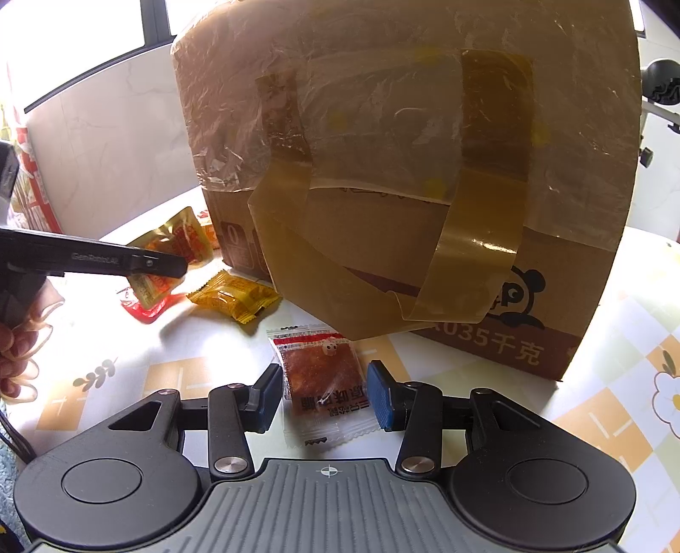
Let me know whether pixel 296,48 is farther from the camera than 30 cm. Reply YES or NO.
NO
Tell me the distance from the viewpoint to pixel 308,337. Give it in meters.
The depth is 0.184 m.
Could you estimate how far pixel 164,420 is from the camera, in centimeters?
Its depth is about 7.1 cm.
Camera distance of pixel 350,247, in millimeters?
Pixel 350,247 sits about 182 mm away.
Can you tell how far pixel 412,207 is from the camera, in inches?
5.6 in.
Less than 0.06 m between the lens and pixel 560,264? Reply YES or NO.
NO
